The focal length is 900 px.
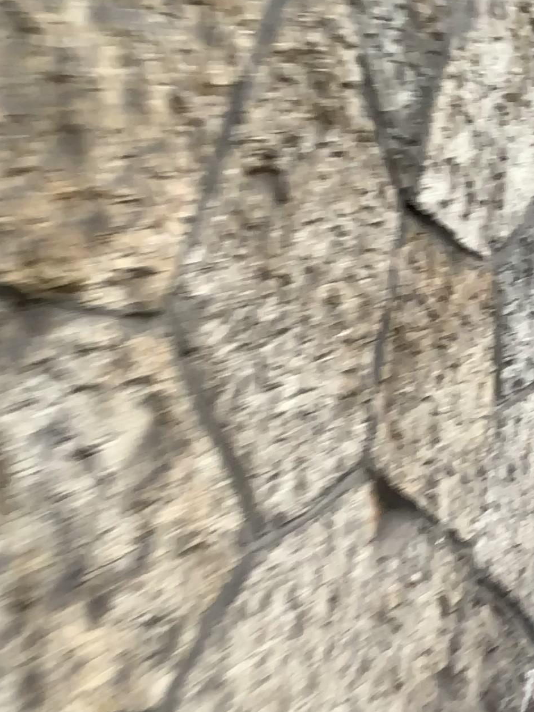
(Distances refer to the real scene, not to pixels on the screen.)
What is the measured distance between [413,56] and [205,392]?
46cm

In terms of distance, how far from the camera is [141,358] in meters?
0.75

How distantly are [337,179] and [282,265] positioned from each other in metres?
0.12

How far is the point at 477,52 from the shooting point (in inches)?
43.7

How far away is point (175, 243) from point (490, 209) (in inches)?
23.6

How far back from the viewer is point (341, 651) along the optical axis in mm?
1075

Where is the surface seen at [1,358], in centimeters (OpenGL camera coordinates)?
(-19, 0, -65)

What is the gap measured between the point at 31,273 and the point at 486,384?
80cm

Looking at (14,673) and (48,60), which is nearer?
(48,60)

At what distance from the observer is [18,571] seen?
0.69 m

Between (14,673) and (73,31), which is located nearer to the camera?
(73,31)

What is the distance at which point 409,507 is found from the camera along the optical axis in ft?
3.80

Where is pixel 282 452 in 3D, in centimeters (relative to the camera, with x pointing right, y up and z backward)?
(2, -10, -92)

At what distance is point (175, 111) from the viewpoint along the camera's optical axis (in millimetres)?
733

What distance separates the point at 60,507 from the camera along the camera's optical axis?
714mm

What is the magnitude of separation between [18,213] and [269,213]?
279 mm

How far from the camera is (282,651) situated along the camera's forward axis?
3.20 ft

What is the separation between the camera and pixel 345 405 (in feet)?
3.28

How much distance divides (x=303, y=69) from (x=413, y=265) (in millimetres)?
302

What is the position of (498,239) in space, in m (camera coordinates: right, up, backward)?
(0.32, 0.16, -1.24)
